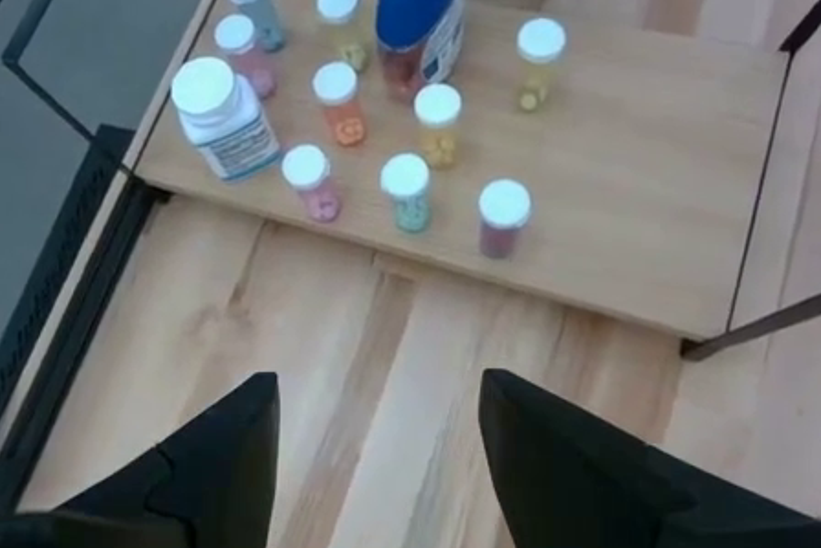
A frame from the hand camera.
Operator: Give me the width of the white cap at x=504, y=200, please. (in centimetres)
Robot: 2.7 cm
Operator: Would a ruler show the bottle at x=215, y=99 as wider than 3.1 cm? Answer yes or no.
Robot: Yes
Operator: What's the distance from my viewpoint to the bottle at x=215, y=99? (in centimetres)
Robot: 34.5 cm
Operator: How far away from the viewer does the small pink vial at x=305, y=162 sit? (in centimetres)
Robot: 34.7 cm
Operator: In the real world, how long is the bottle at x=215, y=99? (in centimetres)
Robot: 8.5 cm
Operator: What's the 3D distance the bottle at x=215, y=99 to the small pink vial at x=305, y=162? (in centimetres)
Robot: 6.4 cm
